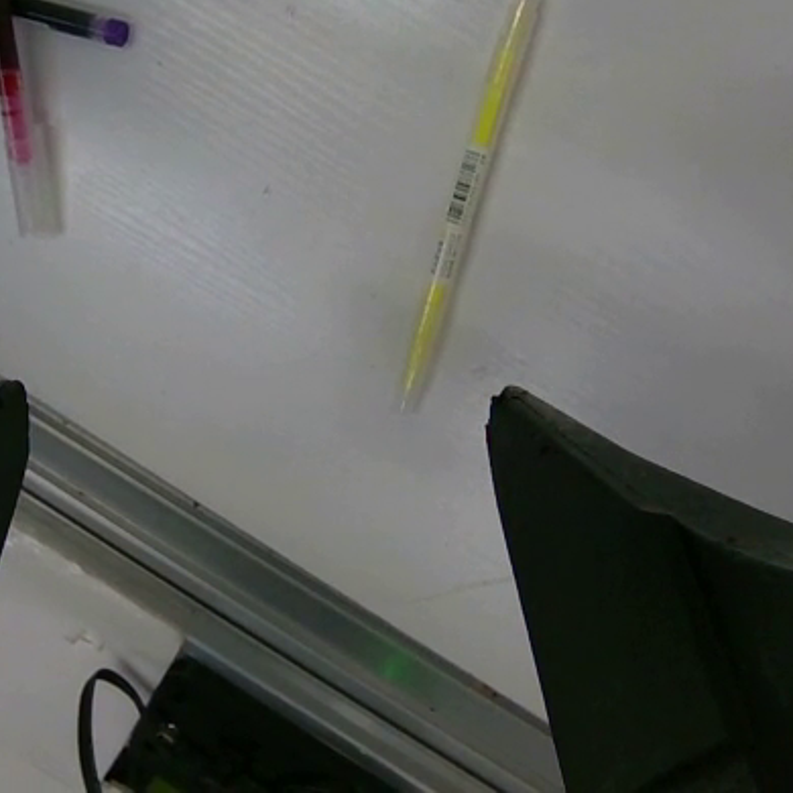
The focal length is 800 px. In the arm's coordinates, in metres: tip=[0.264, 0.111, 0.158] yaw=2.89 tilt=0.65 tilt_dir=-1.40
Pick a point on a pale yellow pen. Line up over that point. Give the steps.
Pale yellow pen: at (509, 55)
Spot straight below the gripper: (396, 242)
Error right in the image ≈ 0.035 m
Error up in the image ≈ 0.063 m
Image right, in the arm's axes = (cos(yaw), sin(yaw)) = (cos(2.89), sin(2.89)) = (-0.969, 0.249)
Image up, in the arm's axes = (-sin(yaw), cos(yaw)) = (-0.249, -0.969)
Move = error right × image right + error up × image up = 0.035 × (-0.969, 0.249) + 0.063 × (-0.249, -0.969) = (-0.050, -0.052) m
Target = tip + move = (0.264, 0.111) + (-0.050, -0.052) = (0.214, 0.059) m
Distance to move = √((-0.050)² + (-0.052)²) = 0.072 m
Lined up before the move (within 0.02 m)? 0.072 ≥ 0.02, so no
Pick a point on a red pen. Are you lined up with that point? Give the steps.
Red pen: at (31, 163)
Spot straight below the gripper: (396, 242)
Error right in the image ≈ -0.143 m
Error up in the image ≈ 0.023 m
Image right, in the arm's axes = (cos(yaw), sin(yaw)) = (cos(2.89), sin(2.89)) = (-0.969, 0.249)
Image up, in the arm's axes = (-sin(yaw), cos(yaw)) = (-0.249, -0.969)
Move = error right × image right + error up × image up = -0.143 × (-0.969, 0.249) + 0.023 × (-0.249, -0.969) = (0.133, -0.058) m
Target = tip + move = (0.264, 0.111) + (0.133, -0.058) = (0.397, 0.053) m
Distance to move = √(0.133² + (-0.058)²) = 0.145 m
Lined up (within 0.02 m)? 0.145 ≥ 0.02, so no
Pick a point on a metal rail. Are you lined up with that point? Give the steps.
Metal rail: at (301, 645)
Spot straight below the gripper: (396, 242)
Error right in the image ≈ -0.036 m
Error up in the image ≈ -0.186 m
Image right, in the arm's axes = (cos(yaw), sin(yaw)) = (cos(2.89), sin(2.89)) = (-0.969, 0.249)
Image up, in the arm's axes = (-sin(yaw), cos(yaw)) = (-0.249, -0.969)
Move = error right × image right + error up × image up = -0.036 × (-0.969, 0.249) + (-0.186) × (-0.249, -0.969) = (0.081, 0.171) m
Target = tip + move = (0.264, 0.111) + (0.081, 0.171) = (0.345, 0.282) m
Distance to move = √(0.081² + 0.171²) = 0.189 m
Lined up (within 0.02 m)? 0.189 ≥ 0.02, so no
